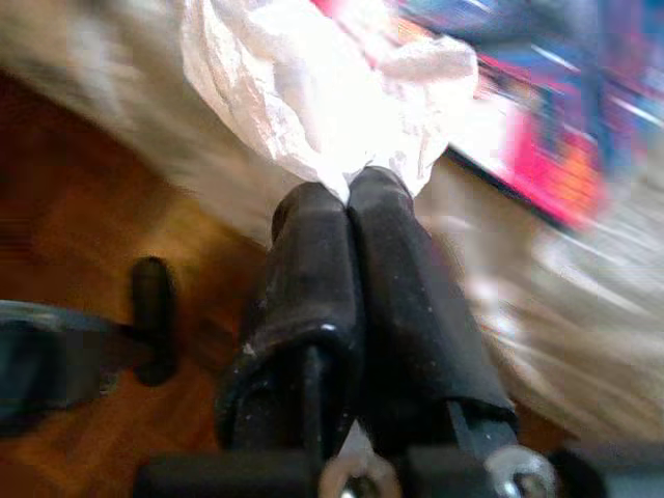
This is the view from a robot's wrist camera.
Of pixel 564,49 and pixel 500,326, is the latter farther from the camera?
Yes
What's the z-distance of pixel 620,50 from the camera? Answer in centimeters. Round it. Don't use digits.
Twenty centimetres
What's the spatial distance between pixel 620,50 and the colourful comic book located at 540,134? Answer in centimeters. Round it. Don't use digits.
Six centimetres
